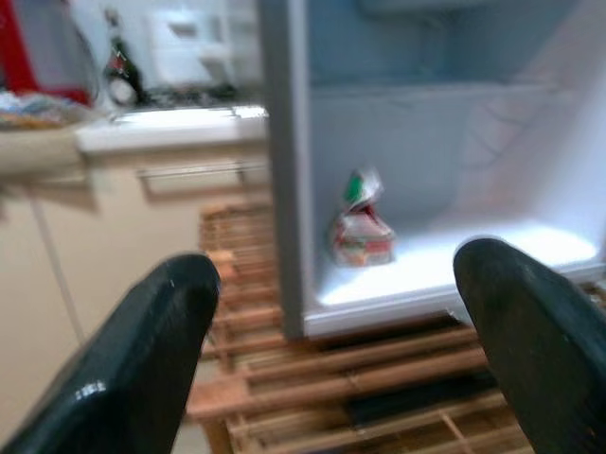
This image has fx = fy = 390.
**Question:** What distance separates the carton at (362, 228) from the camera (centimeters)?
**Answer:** Depth: 41.4cm.

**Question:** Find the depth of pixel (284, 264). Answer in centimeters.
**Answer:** Somewhere near 34.2cm.

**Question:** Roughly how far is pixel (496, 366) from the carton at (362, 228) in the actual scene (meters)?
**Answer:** Close to 0.330m.

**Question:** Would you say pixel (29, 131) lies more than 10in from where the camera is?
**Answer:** yep

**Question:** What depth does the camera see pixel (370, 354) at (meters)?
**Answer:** Maybe 0.387m.

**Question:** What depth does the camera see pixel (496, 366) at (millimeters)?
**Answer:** That's 86mm.

